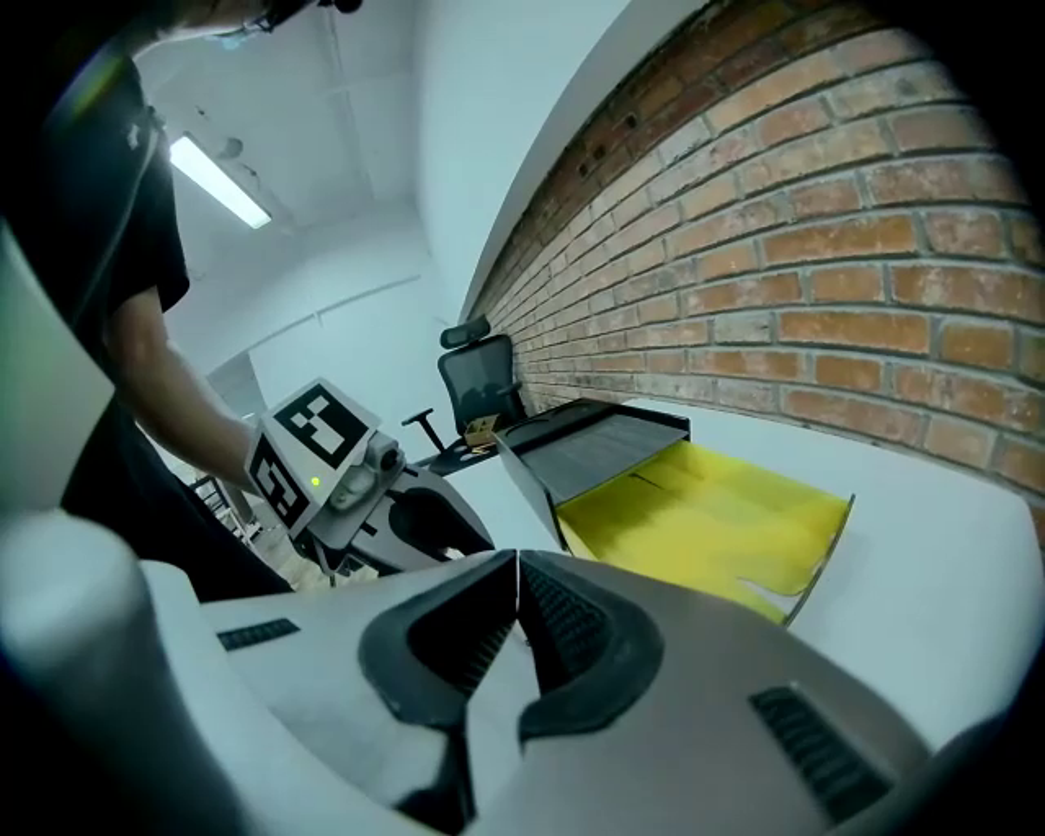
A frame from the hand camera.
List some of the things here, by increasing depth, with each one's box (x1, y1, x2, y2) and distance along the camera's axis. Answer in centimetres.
cardboard box: [496, 400, 852, 624]; 30.2 cm
cardboard box: [464, 415, 500, 449]; 139.0 cm
black office chair: [402, 317, 526, 475]; 149.0 cm

